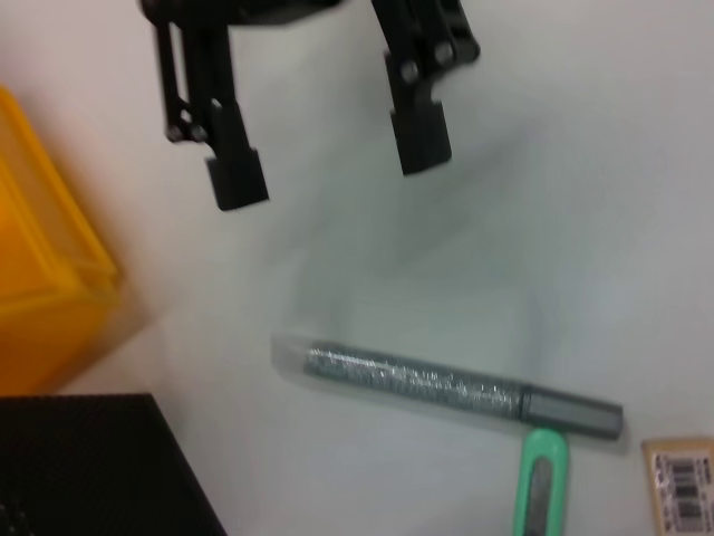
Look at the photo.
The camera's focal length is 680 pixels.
The range from the camera to pixel (510, 334) is 10 inches.
From the viewpoint of this photo, pixel (679, 277) is 9 inches away.
The direct distance between pixel (679, 277) and pixel (473, 246) works out to 3 inches.
The camera is separated from pixel (671, 153) by 10 inches.
Pixel (465, 514) appears at a camera distance of 10 inches.
